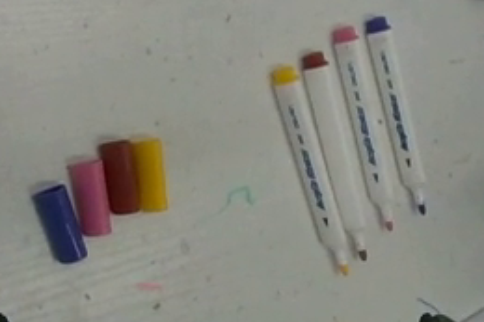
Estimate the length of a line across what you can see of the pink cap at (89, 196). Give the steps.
True size ≈ 3.0 cm
Edges: (84, 161), (96, 235)
Size in the image = √((96 − 84)² + (235 − 161)²) = 75 px
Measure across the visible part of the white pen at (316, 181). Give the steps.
True size ≈ 11.1 cm
Edges: (282, 68), (345, 274)
Size in the image = √((345 − 282)² + (274 − 68)²) = 215 px
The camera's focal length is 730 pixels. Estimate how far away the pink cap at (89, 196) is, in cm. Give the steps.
Distance from the camera = focal length × true size ÷ size in the image = 730 × 3.0 ÷ 75 = 29.2 cm
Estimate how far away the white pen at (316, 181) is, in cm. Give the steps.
Distance from the camera = focal length × true size ÷ size in the image = 730 × 11.1 ÷ 215 = 37.7 cm
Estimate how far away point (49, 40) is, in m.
0.285
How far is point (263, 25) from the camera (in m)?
0.344
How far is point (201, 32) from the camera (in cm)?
32.5
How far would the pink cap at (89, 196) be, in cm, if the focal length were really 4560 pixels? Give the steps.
Distance from the camera = focal length × true size ÷ size in the image = 4560 × 3.0 ÷ 75 = 182.4 cm
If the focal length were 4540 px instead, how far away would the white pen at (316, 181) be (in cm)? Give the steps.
Distance from the camera = focal length × true size ÷ size in the image = 4540 × 11.1 ÷ 215 = 234.4 cm
